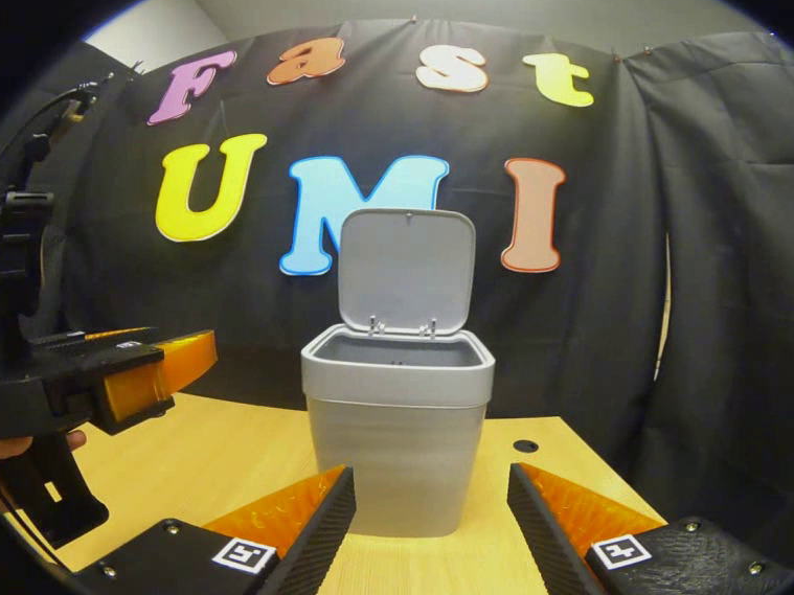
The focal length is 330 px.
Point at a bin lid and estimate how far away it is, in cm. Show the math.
Pixel: (406, 247)
Edge pixels: (338, 271), (472, 271)
Apparent size = 472 - 338 = 134 px
Actual size ~ 19.2 cm
Depth = focal length * actual size / apparent size = 330 * 19.2 / 134 = 47.3 cm
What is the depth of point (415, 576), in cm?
27.6
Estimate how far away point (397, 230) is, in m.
0.443
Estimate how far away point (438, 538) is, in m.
0.352
